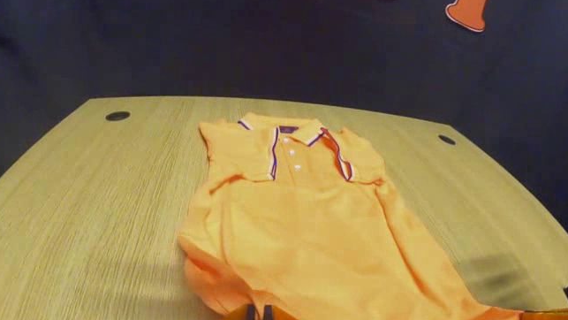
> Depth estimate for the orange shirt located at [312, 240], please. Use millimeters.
302 mm.
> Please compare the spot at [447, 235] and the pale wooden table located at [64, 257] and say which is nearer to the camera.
The pale wooden table located at [64, 257].
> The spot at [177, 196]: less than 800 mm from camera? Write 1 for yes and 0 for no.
1
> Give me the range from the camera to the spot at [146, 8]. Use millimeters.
524 mm.
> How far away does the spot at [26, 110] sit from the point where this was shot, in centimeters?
49.4 cm.
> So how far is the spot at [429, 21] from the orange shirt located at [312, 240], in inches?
27.7 in.
